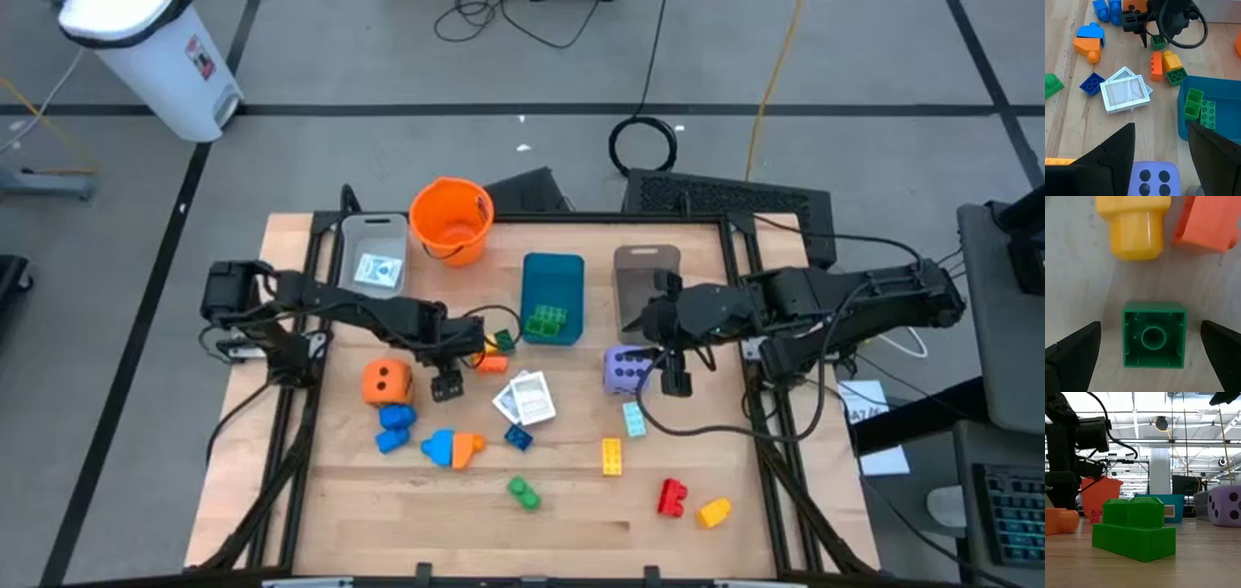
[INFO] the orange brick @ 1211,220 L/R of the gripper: right
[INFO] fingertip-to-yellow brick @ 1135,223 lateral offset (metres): 0.009 left
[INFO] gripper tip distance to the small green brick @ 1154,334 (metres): 0.018
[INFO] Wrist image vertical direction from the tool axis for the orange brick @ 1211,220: up
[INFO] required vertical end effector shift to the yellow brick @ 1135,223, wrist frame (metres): 0.059 up
